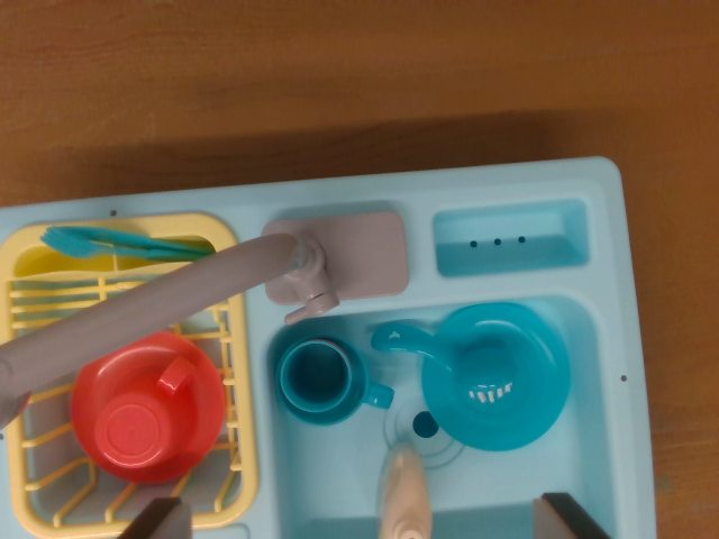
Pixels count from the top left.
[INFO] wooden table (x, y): column 338, row 78
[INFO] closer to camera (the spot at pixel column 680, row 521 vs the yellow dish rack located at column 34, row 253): the yellow dish rack located at column 34, row 253
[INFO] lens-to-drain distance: 48 cm
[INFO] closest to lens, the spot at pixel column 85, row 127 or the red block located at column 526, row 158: no red block in this image
